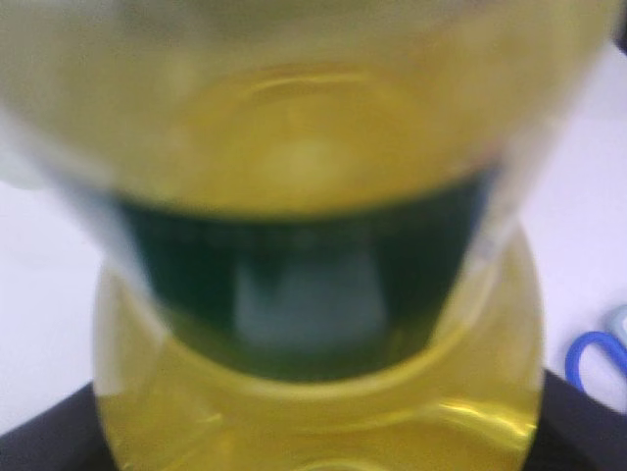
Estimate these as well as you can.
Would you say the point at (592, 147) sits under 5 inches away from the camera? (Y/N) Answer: N
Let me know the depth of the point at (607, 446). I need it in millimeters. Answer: 66 millimeters
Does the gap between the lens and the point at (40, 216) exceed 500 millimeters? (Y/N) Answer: N
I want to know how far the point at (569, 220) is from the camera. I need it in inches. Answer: 8.1 inches
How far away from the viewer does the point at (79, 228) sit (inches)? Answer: 8.8 inches
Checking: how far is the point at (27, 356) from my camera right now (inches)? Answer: 7.8 inches
